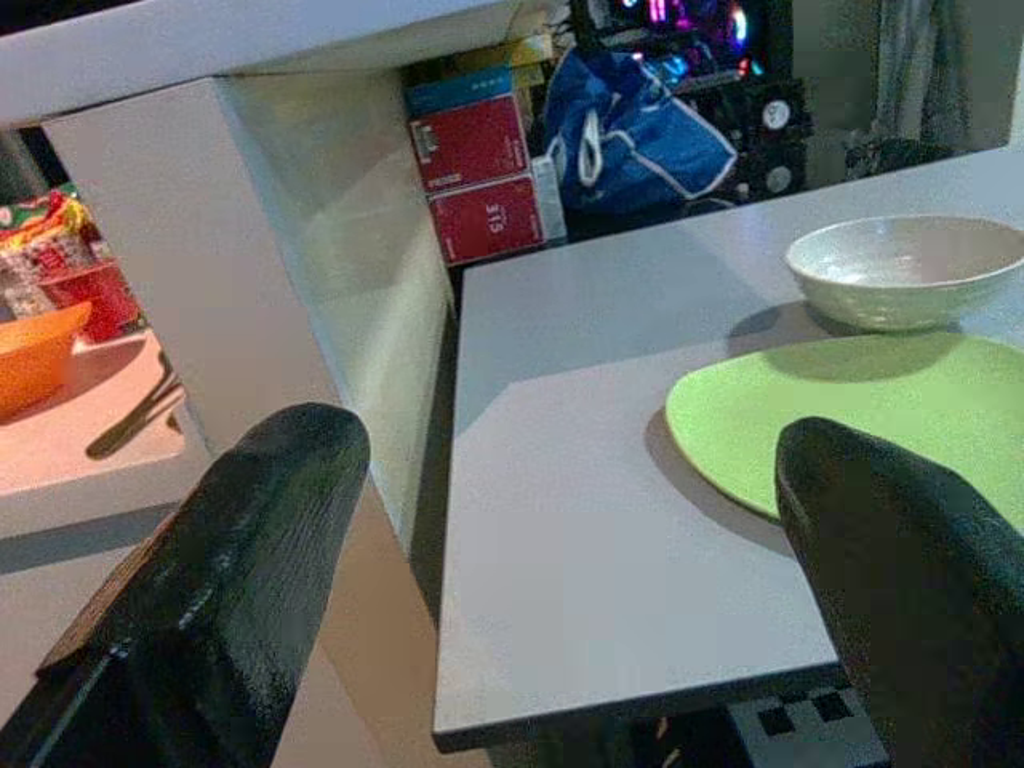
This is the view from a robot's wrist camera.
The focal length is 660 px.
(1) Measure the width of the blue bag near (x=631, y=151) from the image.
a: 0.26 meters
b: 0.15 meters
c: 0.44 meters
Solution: a
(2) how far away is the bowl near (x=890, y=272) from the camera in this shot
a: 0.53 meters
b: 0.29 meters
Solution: a
